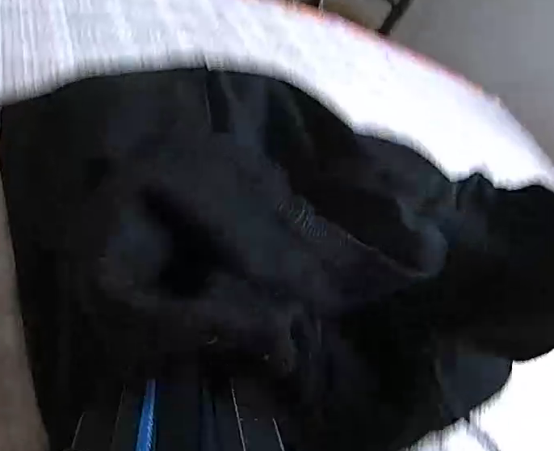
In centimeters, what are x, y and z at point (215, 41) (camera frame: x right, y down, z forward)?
(-4.7, -15.6, 40.4)

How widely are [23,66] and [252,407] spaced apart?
0.269m

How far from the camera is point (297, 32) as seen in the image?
503 mm

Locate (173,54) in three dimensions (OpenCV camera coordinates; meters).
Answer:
(-0.074, -0.130, 0.359)

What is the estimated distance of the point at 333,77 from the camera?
0.471 meters

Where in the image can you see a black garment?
[253, 249]

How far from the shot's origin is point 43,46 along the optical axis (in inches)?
11.51

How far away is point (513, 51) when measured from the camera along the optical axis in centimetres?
138.7

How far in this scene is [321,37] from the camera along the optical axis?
20.61 inches

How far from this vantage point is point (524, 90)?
1.363m

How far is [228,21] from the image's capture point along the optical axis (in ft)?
1.453

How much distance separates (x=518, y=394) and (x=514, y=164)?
14.80 inches

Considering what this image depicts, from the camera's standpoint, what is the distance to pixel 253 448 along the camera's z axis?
8.2 centimetres
